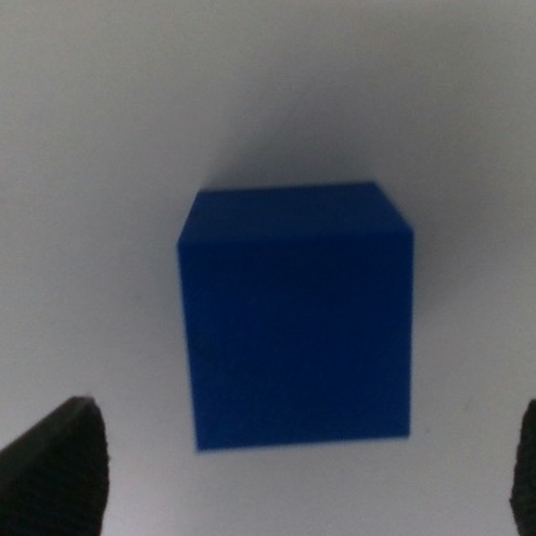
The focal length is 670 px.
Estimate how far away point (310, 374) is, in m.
0.146
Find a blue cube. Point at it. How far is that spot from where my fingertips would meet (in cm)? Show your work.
Where the fingertips would meet: at (308, 453), depth ≈ 11.9 cm
Blue cube: at (295, 253), depth ≈ 13.8 cm
Ahead = object depth - fingertip depth = 13.8 - 11.9 = 1.9 cm
Right of the fingertips ≈ -0.1 cm
Down from the fingertips ≈ -3.6 cm
Straight-line distance = √(ahead² + right² + down²) = √(1.9² + (-0.1)² + (-3.6)²) = 4.1 cm
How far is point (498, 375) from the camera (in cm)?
20.2
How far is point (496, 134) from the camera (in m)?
0.180
